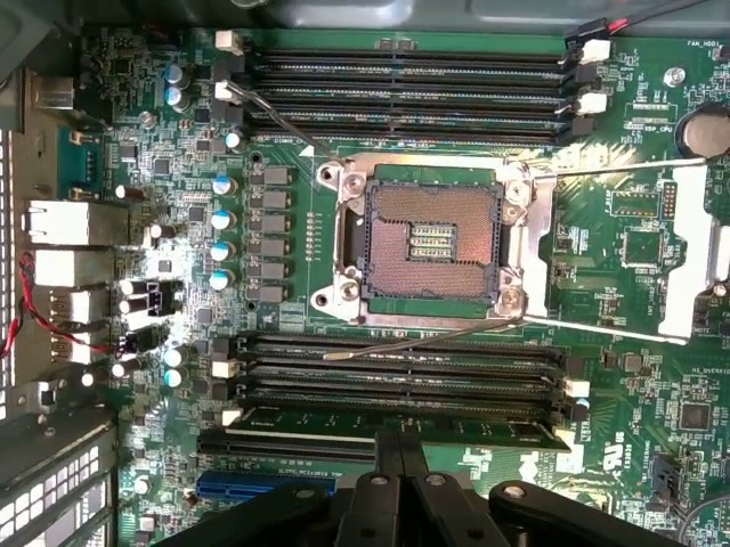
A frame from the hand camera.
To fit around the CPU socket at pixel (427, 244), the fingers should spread 86mm.
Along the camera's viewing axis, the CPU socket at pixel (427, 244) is 198mm out.
